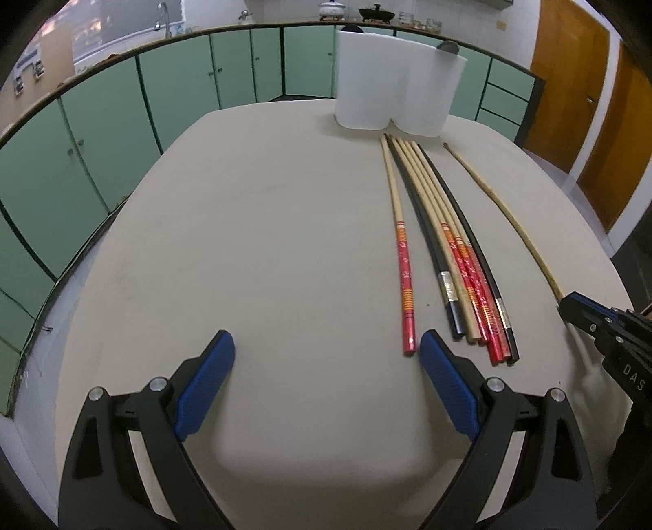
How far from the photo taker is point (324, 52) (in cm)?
146.5

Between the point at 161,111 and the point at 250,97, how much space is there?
2.623 feet

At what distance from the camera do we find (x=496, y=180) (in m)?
0.22

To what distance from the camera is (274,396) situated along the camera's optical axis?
100mm

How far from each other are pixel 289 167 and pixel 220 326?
149 millimetres

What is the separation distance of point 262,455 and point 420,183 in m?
0.21

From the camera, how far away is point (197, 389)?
0.07 meters

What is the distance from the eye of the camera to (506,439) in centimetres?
4.3

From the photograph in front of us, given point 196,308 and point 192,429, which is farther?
point 196,308

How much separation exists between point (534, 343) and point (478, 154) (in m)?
0.25

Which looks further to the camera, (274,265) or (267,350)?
(274,265)

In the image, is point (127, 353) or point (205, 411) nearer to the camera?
point (205, 411)

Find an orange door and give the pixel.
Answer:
(591,102)

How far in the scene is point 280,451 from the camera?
0.08 meters

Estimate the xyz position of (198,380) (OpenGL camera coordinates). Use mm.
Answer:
(-46, -41, -75)

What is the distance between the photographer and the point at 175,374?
0.241 ft

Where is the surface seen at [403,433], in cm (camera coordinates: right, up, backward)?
(3.3, -7.3, -8.9)

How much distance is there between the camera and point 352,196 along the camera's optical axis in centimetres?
18.3

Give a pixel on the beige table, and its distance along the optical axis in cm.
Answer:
(265, 245), 15.2 cm
